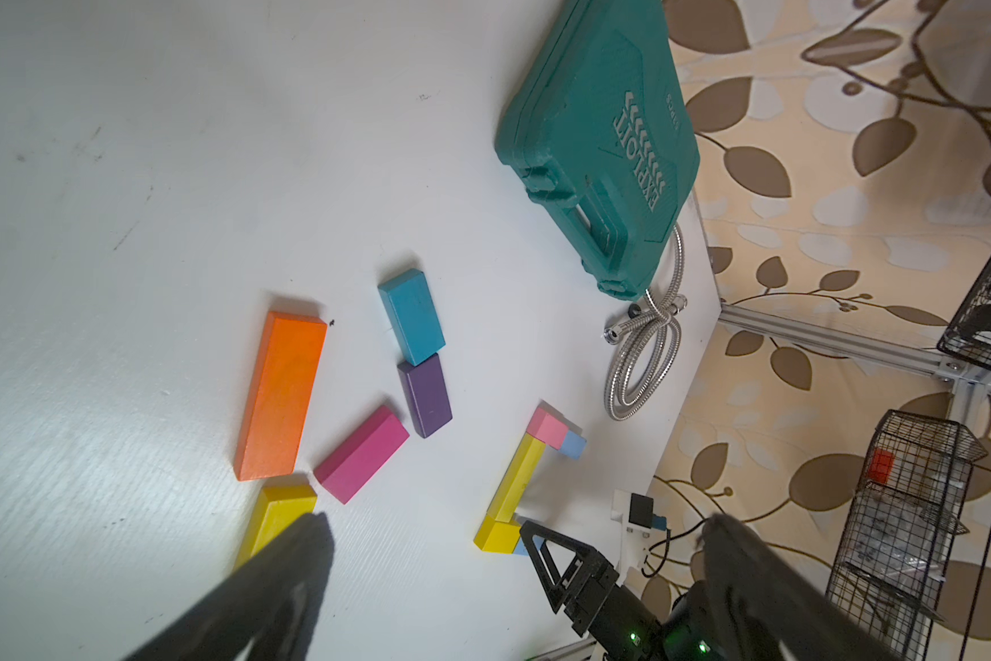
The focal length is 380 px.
How far would my fingertips travel in a straight line to get to the blue block seen at 406,295, in m? -> 0.193
Would the gripper have to move left or right to meet the pink block seen at 356,459? -> left
How far away along the pointing direction is the yellow block seen at 516,479 from the gripper fingertips, in m? -> 0.230
Would the hand remain short of the pink block seen at 356,459 following a 0.055m forward move along its axis? Write 1 for yes and 0 for no. -> 1
